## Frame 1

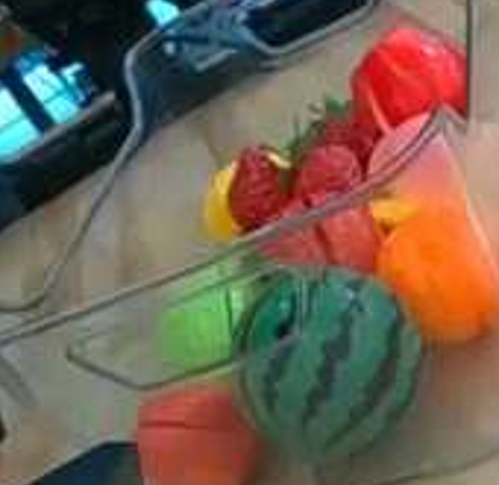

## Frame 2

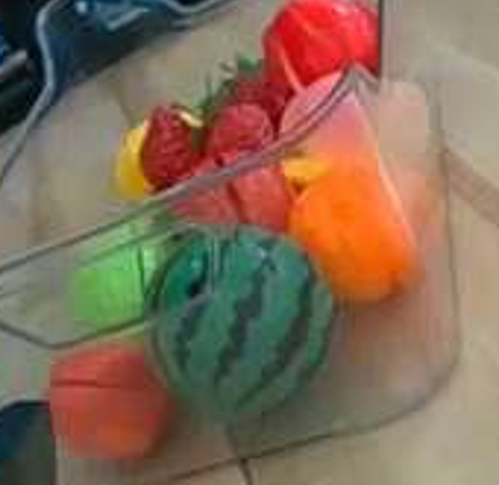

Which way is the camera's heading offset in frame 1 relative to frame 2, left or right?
left
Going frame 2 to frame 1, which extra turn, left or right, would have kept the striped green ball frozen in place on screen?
right
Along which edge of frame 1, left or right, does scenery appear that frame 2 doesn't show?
left
